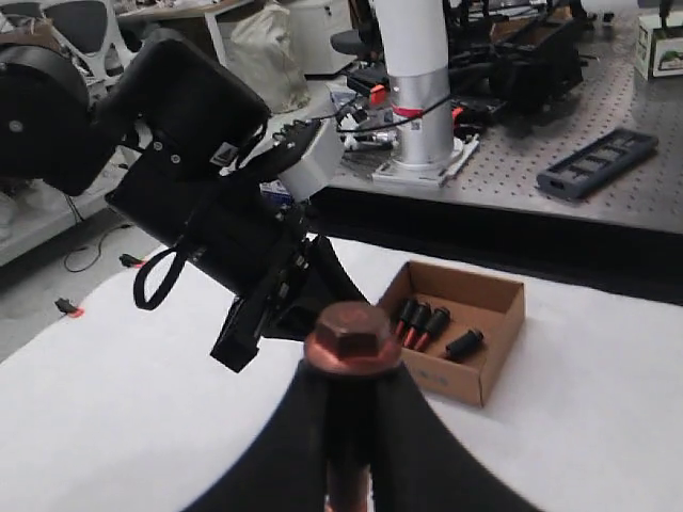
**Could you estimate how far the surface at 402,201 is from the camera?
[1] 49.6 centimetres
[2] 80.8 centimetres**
2

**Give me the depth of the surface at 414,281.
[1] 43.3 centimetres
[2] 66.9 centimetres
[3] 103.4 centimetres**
2

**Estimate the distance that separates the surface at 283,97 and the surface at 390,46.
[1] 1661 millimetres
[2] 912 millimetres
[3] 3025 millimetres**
3

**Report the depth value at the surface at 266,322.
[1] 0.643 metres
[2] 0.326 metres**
2

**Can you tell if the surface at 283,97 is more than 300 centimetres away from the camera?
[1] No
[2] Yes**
2

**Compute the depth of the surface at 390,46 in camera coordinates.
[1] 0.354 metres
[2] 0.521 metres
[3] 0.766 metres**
3

